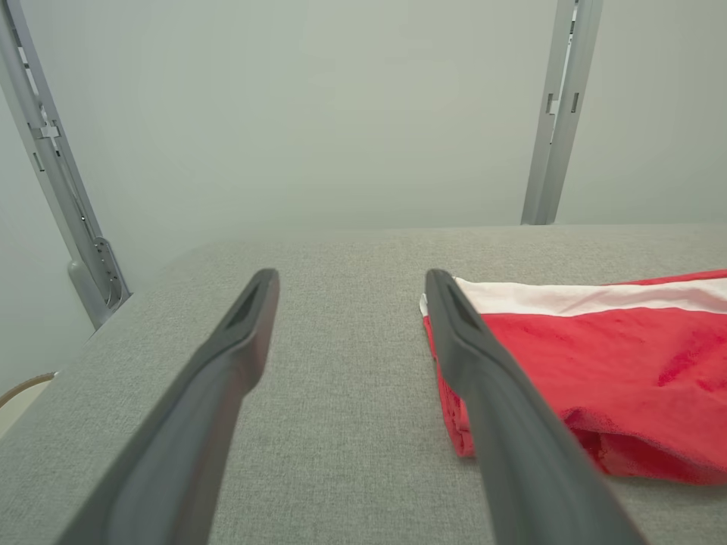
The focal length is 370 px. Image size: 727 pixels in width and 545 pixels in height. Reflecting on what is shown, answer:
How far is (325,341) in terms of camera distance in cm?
30.7

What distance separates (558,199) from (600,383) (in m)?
0.667

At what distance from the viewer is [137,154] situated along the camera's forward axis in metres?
0.731

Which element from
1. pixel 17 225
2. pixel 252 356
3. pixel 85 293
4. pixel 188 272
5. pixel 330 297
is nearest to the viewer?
pixel 252 356

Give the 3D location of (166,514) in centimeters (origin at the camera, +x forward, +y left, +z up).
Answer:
(5.2, 2.9, -3.6)

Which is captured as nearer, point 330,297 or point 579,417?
point 579,417

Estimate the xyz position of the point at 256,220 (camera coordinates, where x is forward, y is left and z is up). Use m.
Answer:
(0.813, 0.241, 0.117)

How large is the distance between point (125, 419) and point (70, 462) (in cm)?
4.0

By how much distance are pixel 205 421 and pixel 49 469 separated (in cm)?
25.9

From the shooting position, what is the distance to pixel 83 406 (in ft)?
0.876

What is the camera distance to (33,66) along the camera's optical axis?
24.39 inches

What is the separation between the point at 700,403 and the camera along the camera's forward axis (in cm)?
21.2

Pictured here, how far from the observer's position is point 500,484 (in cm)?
6.6

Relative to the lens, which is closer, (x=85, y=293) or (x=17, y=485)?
(x=17, y=485)

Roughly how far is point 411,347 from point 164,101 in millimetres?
696

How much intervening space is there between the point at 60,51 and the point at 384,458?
890 millimetres

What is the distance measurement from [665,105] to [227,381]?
0.915 meters

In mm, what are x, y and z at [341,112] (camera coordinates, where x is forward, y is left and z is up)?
(696, 42, 308)

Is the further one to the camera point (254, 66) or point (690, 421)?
point (254, 66)

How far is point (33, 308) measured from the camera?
1.998 ft

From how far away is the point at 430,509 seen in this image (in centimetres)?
20.3

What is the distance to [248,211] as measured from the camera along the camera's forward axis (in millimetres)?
801

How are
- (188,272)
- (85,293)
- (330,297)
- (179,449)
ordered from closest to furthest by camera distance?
1. (179,449)
2. (330,297)
3. (188,272)
4. (85,293)
